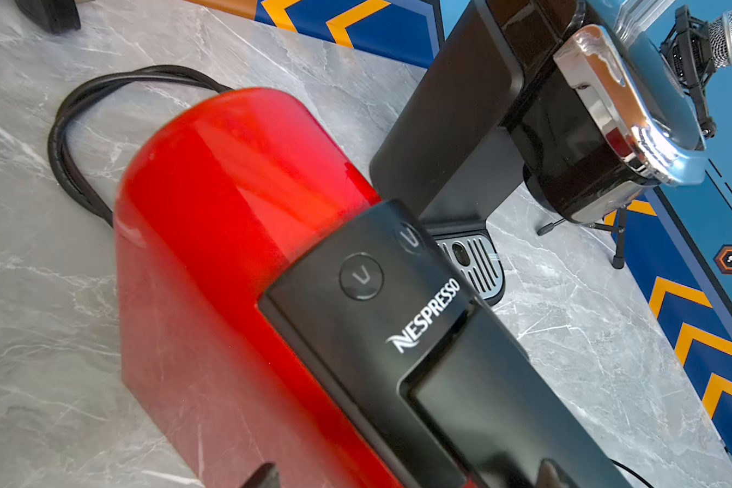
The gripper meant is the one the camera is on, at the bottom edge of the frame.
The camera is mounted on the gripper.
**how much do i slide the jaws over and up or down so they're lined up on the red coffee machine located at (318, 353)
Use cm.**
left: 2.4 cm, up: 2.7 cm

